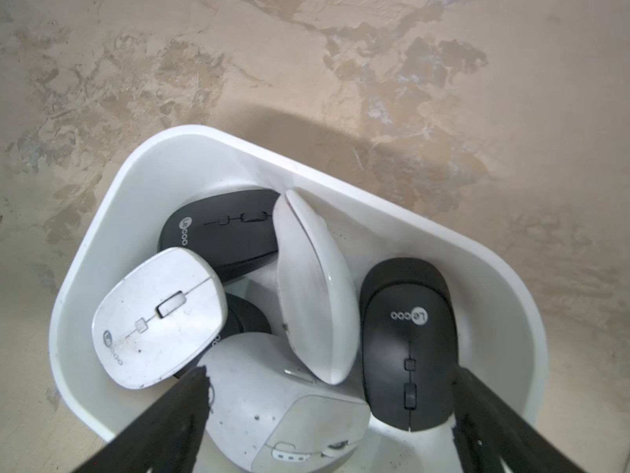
[request] Check whether the pale grey mouse at (282, 409) sits less than 2 in away from the jaw tips. True or false?
[reply] false
[request] lateral delta fingertips to the box at (89, 246)
I need it in inches.
[reply] left: 6.0 in
[request] How distant is the white mouse at (159, 323) from the gripper fingertips in inches?
[reply] 4.4 in
[request] Estimate the vertical offset, in the gripper frame, from the end-effector axis to the box at (89, 246). I need it in inches.
[reply] up: 0.3 in
[request] side-to-side offset of the black mouse at (408, 343) from fingertips
I need it in inches.
[reply] right: 1.8 in
[request] How far is the black mouse at (408, 343) in front of your fingers, counting only the gripper's forward direction in inches?
[reply] 2.1 in
